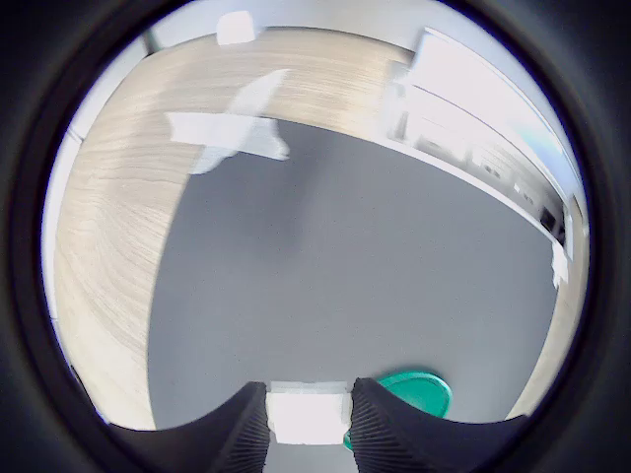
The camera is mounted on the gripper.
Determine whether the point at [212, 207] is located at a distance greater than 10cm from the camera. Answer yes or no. Yes
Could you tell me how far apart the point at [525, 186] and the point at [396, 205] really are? 16.2cm
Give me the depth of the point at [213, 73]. 18.9cm
